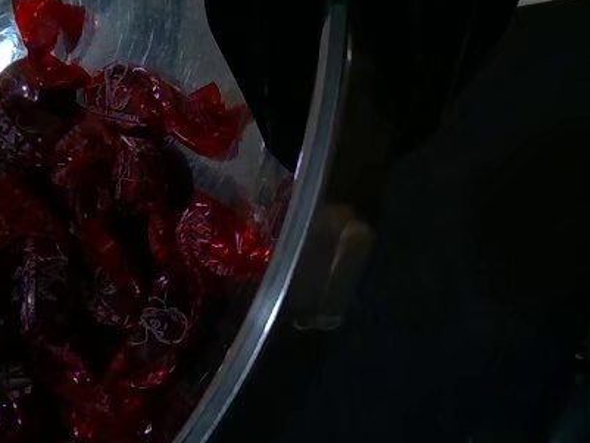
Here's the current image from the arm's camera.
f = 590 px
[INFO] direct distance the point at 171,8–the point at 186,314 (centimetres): 7.6
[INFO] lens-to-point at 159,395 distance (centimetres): 12.9
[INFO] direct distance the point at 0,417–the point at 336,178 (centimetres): 11.9
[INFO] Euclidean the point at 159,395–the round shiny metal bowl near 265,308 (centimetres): 7.2
